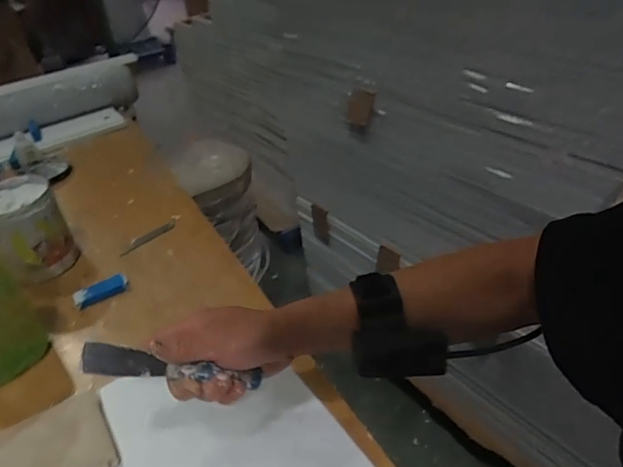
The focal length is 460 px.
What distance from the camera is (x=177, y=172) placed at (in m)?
1.149

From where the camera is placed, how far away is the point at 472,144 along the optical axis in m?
0.814

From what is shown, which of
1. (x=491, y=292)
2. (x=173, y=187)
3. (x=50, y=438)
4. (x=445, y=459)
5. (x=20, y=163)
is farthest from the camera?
(x=445, y=459)

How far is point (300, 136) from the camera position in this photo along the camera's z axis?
110.6cm

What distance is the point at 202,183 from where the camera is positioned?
118.1 centimetres

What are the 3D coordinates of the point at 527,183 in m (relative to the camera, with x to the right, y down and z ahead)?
(0.345, -0.081, 0.762)

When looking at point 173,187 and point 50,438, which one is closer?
point 50,438

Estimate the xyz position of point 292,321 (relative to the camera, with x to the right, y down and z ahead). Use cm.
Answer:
(-1.6, 7.0, 36.6)

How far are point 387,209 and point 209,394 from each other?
755mm

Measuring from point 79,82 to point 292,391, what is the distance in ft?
3.009

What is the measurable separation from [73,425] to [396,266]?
2.637 ft

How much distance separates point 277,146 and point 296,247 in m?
0.413

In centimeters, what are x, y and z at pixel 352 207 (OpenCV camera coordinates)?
(9.6, -6.1, 109.2)

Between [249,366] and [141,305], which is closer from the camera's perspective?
[249,366]

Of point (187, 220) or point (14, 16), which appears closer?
point (187, 220)

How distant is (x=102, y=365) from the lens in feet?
1.106

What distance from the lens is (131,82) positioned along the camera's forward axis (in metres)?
1.097

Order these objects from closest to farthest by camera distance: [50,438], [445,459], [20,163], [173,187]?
[50,438] < [173,187] < [20,163] < [445,459]

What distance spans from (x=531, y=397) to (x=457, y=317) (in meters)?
0.690

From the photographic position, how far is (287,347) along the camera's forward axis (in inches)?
14.55

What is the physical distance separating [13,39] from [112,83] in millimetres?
281

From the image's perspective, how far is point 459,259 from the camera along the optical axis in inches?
15.06

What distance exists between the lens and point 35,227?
58.0 cm
